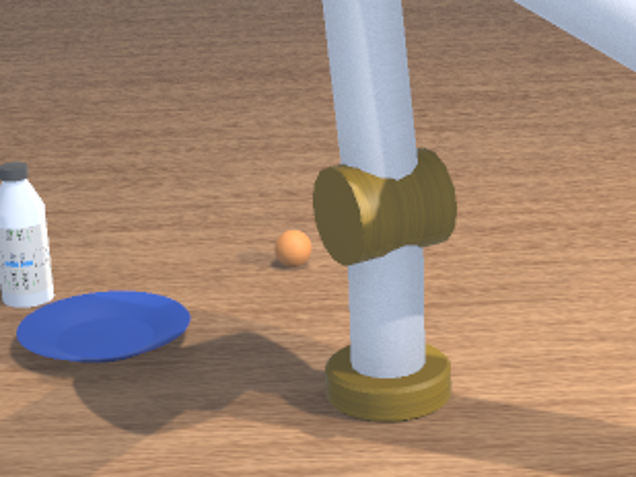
is the plate near (103, 325) further away than 1 m from cam
A. No
B. Yes

B.

The spot at (38, 268) is less than 3 m from camera, true?
A. No
B. Yes

B.

What depth would a depth sensor at the camera report for the spot at (332, 391)?
A. 0.8 m
B. 1.4 m

B.

I'm wondering how far the spot at (332, 391) is from the spot at (3, 239).
A. 0.5 m
B. 1.9 m
C. 0.9 m

A.

Say which is more distant from the camera: the spot at (538, 31) or the spot at (322, 319).
A. the spot at (538, 31)
B. the spot at (322, 319)

A.

Let me know the depth of the spot at (546, 11).
A. 1.3 m
B. 1.9 m
C. 0.8 m

A.

does the spot at (3, 239) sit closer to the lens than the spot at (334, 38) does
A. Yes
B. No

B.

In three-dimensional space, how far apart are the plate near (103, 325) and the spot at (334, 38)?
A. 0.8 m
B. 0.3 m
C. 0.5 m

C.

